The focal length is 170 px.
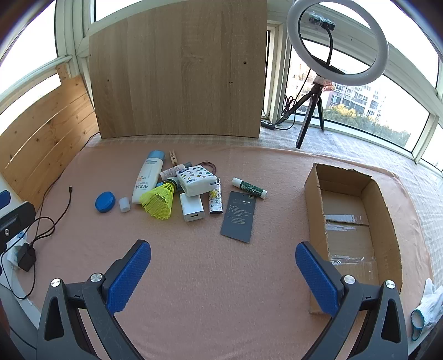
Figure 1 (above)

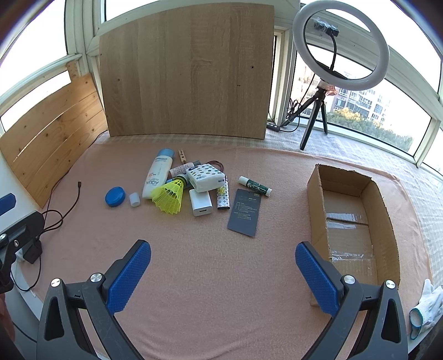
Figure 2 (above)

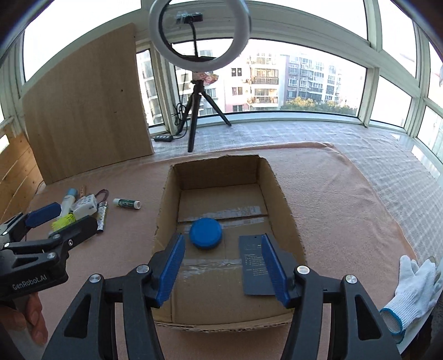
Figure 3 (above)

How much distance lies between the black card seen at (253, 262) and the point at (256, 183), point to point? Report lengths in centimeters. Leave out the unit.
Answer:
16.0
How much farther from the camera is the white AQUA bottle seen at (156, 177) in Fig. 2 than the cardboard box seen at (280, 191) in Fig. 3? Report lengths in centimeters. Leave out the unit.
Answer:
10.1
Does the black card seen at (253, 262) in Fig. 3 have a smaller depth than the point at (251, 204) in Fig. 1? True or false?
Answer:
True.
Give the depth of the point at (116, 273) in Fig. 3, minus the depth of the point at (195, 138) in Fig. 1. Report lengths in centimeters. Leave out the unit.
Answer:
-23.8
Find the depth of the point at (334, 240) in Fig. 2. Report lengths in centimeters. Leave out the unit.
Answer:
25.7
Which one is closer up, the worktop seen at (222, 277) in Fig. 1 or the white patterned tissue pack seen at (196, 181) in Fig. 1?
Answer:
worktop
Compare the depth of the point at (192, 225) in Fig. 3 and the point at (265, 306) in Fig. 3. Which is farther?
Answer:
point at (192, 225) in Fig. 3
